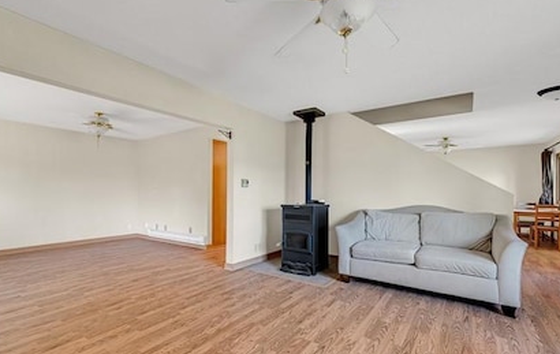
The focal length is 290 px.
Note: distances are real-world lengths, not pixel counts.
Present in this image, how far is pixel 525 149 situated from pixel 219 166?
782 cm

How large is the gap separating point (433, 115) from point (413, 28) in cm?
282

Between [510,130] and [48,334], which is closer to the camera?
[48,334]

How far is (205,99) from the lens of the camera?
11.8ft

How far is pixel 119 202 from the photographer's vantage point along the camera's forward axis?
20.5 feet

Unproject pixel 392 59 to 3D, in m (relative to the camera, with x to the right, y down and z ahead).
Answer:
(0.98, -1.04, 2.90)

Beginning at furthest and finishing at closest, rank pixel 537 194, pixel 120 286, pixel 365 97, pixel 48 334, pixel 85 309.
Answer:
pixel 537 194 → pixel 365 97 → pixel 120 286 → pixel 85 309 → pixel 48 334

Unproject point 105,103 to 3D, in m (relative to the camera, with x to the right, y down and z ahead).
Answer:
(-2.55, -1.04, 4.01)

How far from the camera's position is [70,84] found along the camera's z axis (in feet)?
7.30

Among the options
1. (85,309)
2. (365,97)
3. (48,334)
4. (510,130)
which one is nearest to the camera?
(48,334)

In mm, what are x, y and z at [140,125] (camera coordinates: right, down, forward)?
(-2684, -948, 5272)

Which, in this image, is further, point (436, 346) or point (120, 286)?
point (120, 286)

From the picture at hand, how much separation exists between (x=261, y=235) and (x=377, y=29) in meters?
3.21

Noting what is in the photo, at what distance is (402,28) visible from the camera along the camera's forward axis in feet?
7.87

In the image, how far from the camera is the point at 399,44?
2.62m

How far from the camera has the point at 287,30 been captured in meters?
2.33

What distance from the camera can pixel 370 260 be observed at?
3527 millimetres

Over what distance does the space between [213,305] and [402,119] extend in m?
4.14

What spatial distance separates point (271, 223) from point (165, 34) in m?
3.27

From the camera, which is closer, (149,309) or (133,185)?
(149,309)

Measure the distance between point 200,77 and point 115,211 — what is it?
4553 mm

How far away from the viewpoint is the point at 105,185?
6.02m

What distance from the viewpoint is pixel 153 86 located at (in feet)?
9.53
